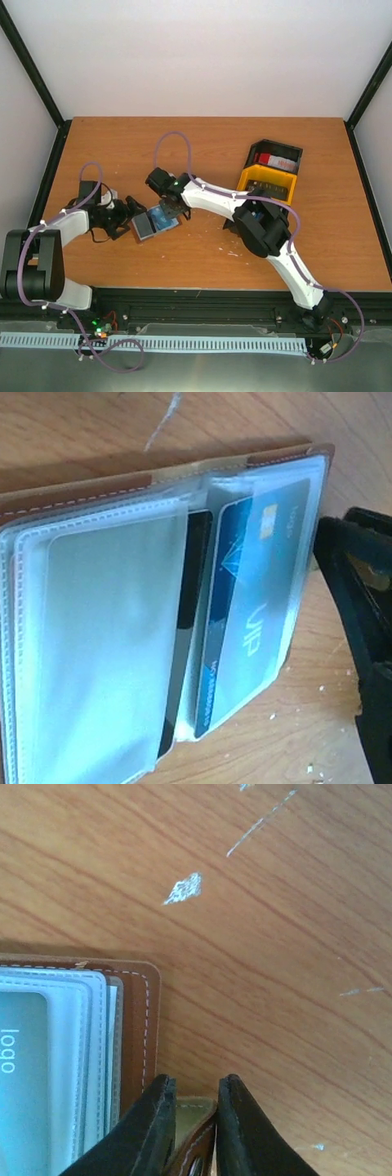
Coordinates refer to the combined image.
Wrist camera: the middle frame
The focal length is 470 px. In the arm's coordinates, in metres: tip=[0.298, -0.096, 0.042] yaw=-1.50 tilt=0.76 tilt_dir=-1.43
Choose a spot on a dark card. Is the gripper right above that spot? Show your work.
Dark card: pixel (194, 582)
Where the gripper would land: (68, 638)
Offset right in the image ~ 0.046 m
Offset up in the image ~ -0.002 m
Image right, in the arm's axes = (cos(yaw), sin(yaw)) = (cos(-1.50), sin(-1.50)) = (0.071, -0.997)
Image up, in the arm's axes = (-sin(yaw), cos(yaw)) = (0.997, 0.071)
Move = offset right * image right + offset up * image up = 0.046 * (0.071, -0.997) + (-0.002) * (0.997, 0.071) = (0.001, -0.046) m
Target = tip + move = (0.298, -0.096) + (0.001, -0.046) = (0.299, -0.142) m
Distance to move = sqrt(0.001**2 + (-0.046)**2) = 0.046 m
Lined up (within 0.02 m)? 0.046 >= 0.02, so no
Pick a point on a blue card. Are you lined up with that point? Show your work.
Blue card: pixel (251, 582)
Where the gripper would land: (68, 638)
Offset right in the image ~ 0.072 m
Offset up in the image ~ -0.011 m (as if seen from straight overhead; perspective puts the point's pixel above the landing spot)
Image right, in the arm's axes = (cos(yaw), sin(yaw)) = (cos(-1.50), sin(-1.50)) = (0.071, -0.997)
Image up, in the arm's axes = (-sin(yaw), cos(yaw)) = (0.997, 0.071)
Move = offset right * image right + offset up * image up = 0.072 * (0.071, -0.997) + (-0.011) * (0.997, 0.071) = (-0.006, -0.073) m
Target = tip + move = (0.298, -0.096) + (-0.006, -0.073) = (0.292, -0.169) m
Distance to move = sqrt((-0.006)**2 + (-0.073)**2) = 0.073 m
Lined up (within 0.02 m)? 0.073 >= 0.02, so no
